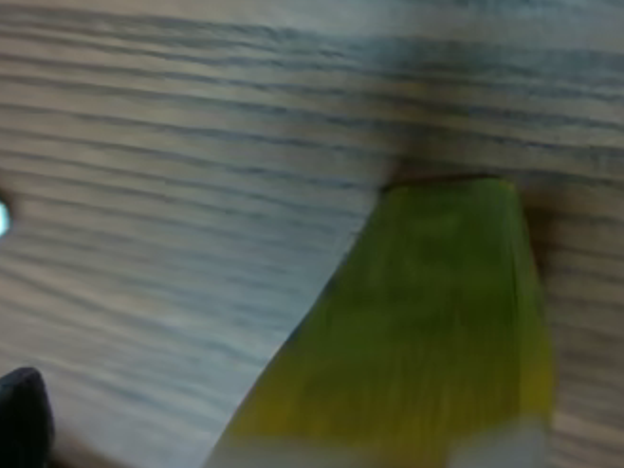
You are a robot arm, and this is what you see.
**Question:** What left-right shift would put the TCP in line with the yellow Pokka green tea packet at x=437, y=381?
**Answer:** Right 0.014 metres.

